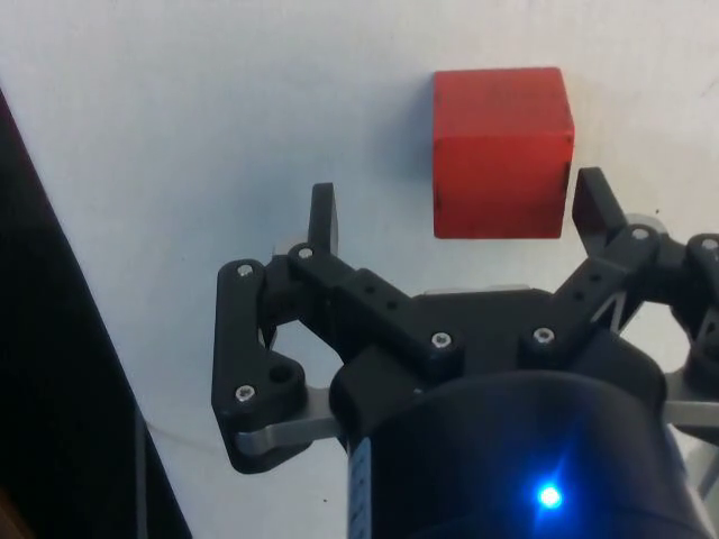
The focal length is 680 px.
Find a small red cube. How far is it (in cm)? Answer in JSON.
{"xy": [500, 152], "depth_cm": 24.7}
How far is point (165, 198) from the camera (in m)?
0.341
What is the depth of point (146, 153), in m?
0.324
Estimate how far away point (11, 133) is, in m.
0.324
